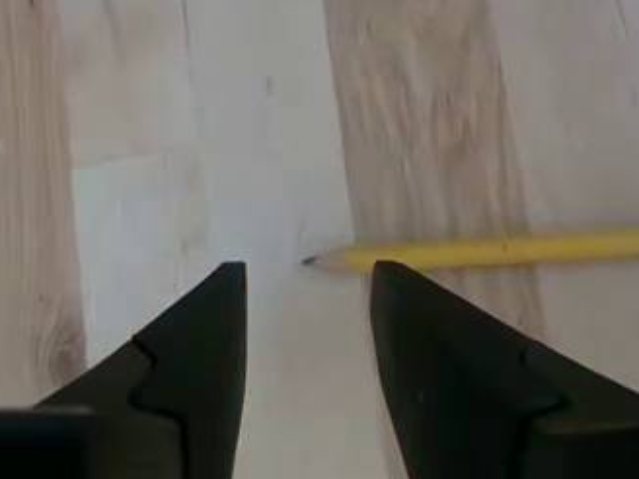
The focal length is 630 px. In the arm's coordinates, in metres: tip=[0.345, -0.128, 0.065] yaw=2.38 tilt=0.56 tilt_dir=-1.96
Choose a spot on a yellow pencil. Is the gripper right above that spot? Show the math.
Yellow pencil: at (601, 240)
Going straight down, the gripper lands at: (349, 292)
Gap right in the image ≈ 0.065 m
Gap up in the image ≈ 0.013 m
Image right, in the arm's axes = (cos(yaw), sin(yaw)) = (cos(2.38), sin(2.38)) = (-0.724, 0.690)
Image up, in the arm's axes = (-sin(yaw), cos(yaw)) = (-0.690, -0.724)
Move = gap right · image right + gap up · image up = 0.065 · (-0.724, 0.690) + 0.013 · (-0.690, -0.724) = (-0.056, 0.035) m
Goal = tip + move = (0.345, -0.128) + (-0.056, 0.035) = (0.289, -0.093) m
Distance to move = √((-0.056)² + 0.035²) = 0.066 m
Lined up (within 0.02 m)? 0.066 ≥ 0.02, so no
